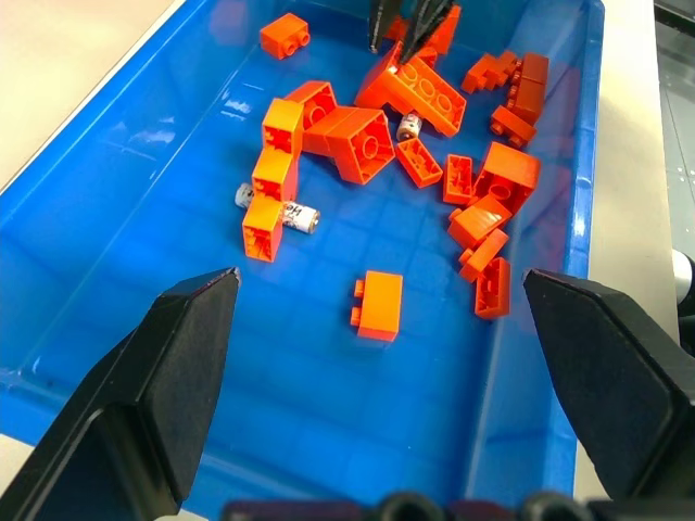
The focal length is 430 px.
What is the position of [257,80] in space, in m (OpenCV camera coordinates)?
(-0.059, -0.123, 0.285)

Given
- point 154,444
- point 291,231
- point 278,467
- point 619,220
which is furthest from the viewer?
point 619,220

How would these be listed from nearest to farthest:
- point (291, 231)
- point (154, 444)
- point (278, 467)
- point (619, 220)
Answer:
1. point (154, 444)
2. point (278, 467)
3. point (291, 231)
4. point (619, 220)

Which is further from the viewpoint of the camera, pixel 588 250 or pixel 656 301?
pixel 656 301

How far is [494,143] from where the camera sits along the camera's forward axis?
24.5 centimetres

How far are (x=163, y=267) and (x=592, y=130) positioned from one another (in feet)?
0.754

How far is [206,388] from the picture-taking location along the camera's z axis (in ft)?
0.261

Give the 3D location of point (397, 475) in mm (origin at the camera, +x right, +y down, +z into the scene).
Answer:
(22, 91, 182)

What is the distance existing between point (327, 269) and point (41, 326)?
13.4cm

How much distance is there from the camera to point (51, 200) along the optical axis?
177 mm

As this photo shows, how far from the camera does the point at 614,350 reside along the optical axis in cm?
6.9

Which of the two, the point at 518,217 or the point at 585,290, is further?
the point at 518,217

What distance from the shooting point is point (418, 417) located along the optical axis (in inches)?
7.65

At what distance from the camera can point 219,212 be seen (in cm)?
23.5

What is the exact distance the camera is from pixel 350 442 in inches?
7.36

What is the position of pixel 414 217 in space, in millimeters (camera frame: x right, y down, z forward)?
(39, -26, 246)

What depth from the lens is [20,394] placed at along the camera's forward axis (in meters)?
0.136

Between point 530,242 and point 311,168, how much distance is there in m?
0.129

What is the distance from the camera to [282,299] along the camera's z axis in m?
0.216

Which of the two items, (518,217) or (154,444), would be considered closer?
(154,444)

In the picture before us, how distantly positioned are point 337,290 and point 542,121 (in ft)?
0.576

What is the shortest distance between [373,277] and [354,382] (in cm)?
5.1

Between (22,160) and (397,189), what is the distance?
212 mm
